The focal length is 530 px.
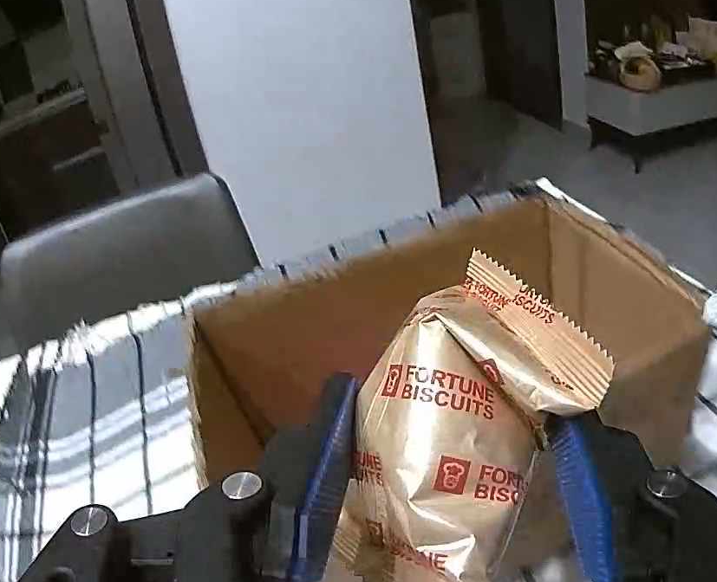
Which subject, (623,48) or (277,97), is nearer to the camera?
(277,97)

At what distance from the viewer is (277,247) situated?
147.2cm

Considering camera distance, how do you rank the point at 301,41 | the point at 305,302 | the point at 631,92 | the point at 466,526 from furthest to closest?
1. the point at 631,92
2. the point at 301,41
3. the point at 305,302
4. the point at 466,526

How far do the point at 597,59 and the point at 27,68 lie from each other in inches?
136.68

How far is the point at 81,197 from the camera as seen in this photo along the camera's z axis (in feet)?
9.912

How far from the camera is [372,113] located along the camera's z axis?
52.54 inches

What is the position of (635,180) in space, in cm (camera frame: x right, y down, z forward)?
(117.5, -46.7, 201.6)

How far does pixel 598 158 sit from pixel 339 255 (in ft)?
6.786

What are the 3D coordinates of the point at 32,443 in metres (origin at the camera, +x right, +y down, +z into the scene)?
(-0.337, 0.157, 0.453)

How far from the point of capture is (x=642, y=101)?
73.80 inches

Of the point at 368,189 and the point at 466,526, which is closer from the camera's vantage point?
the point at 466,526

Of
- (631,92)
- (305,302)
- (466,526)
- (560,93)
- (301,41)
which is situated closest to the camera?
(466,526)

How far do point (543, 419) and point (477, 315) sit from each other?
0.084 feet

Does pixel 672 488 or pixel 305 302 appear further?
pixel 305 302

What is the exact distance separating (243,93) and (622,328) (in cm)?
115.9

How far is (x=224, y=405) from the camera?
0.915 ft

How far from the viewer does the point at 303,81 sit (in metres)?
1.248

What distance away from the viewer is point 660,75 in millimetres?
1821

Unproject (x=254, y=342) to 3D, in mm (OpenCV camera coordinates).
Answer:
(-61, 30, 306)

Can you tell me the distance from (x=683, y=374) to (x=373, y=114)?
1242 mm

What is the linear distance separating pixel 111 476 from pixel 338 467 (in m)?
0.394

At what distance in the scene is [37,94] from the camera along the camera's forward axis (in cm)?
291.5

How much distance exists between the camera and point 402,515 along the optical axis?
9.4cm
